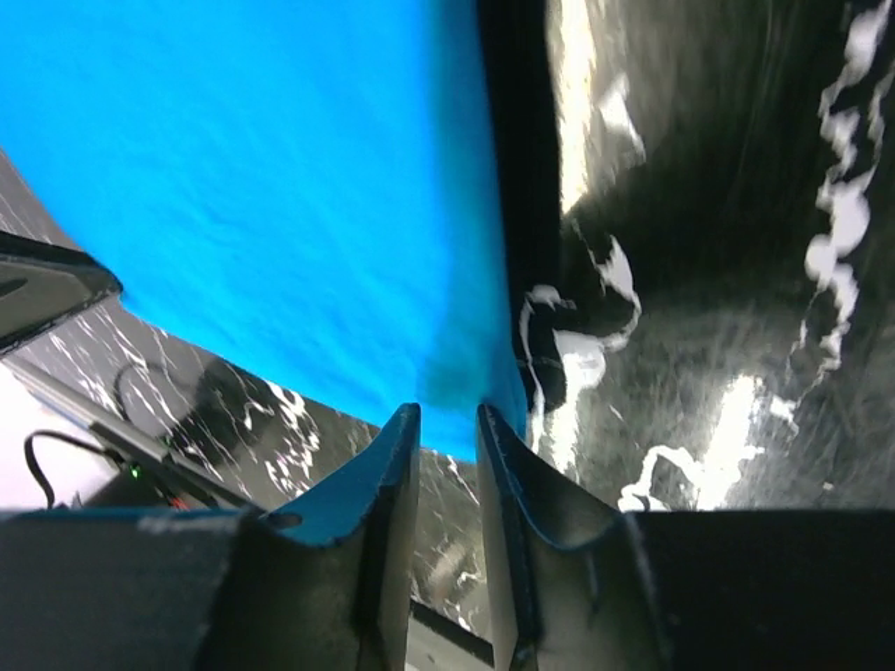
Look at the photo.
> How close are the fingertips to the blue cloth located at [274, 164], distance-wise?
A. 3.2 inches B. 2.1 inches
A
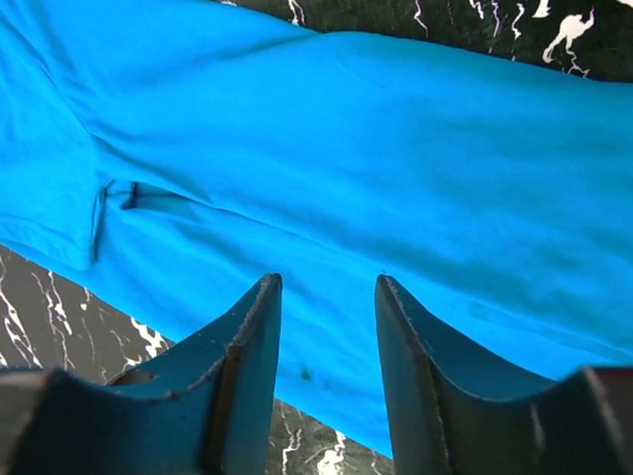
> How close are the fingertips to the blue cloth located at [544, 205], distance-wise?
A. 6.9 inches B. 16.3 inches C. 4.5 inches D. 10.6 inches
C
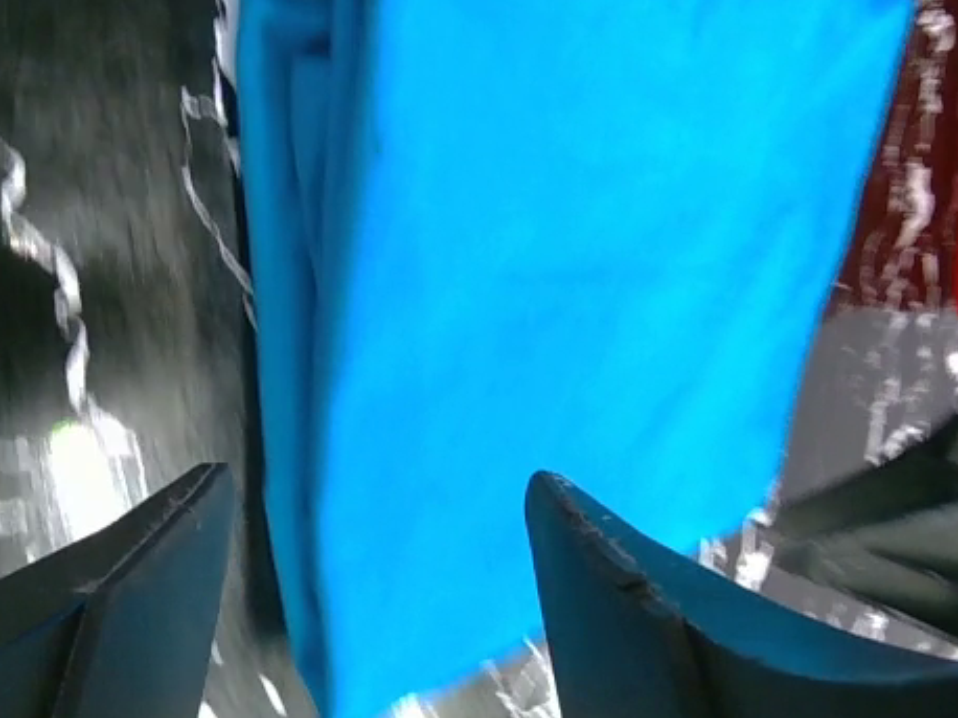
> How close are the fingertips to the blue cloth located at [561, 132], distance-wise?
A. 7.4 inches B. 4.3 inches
B
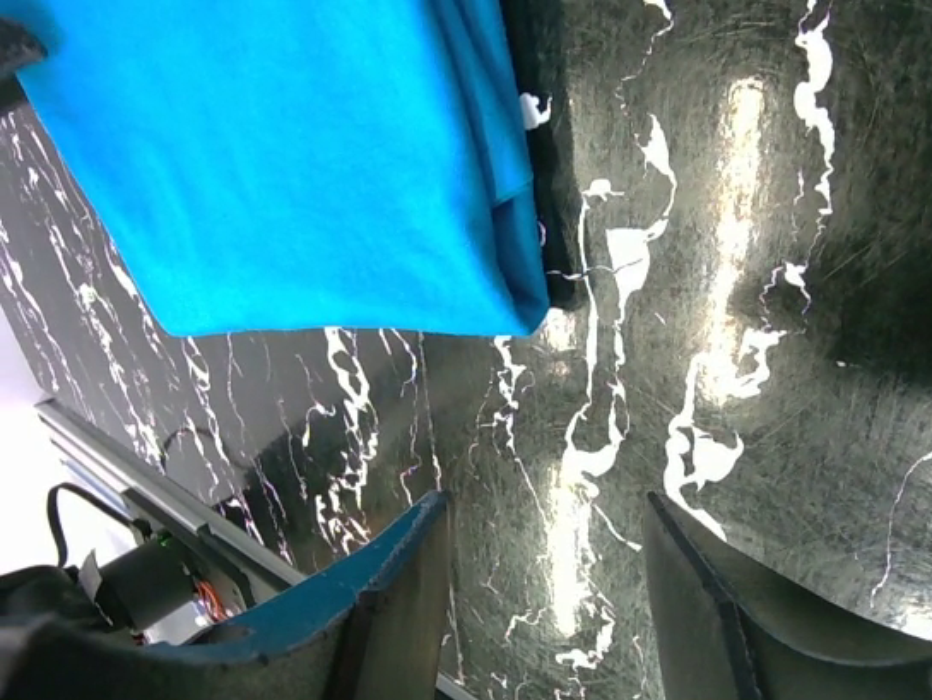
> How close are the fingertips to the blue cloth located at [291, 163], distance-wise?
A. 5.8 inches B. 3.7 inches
A
